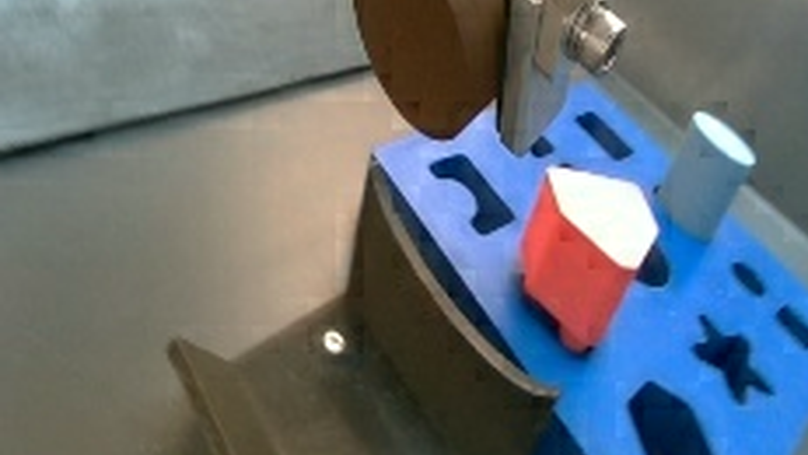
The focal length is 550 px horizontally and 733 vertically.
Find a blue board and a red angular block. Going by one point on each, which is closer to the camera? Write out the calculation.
Blue board: at (669, 442), depth ≈ 27.8 cm
Red angular block: at (585, 239), depth ≈ 24.4 cm
Comparison: 24.4 < 27.8
Answer: red angular block
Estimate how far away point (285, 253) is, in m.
0.321
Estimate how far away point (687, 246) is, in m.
0.356
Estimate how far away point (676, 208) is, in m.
0.367
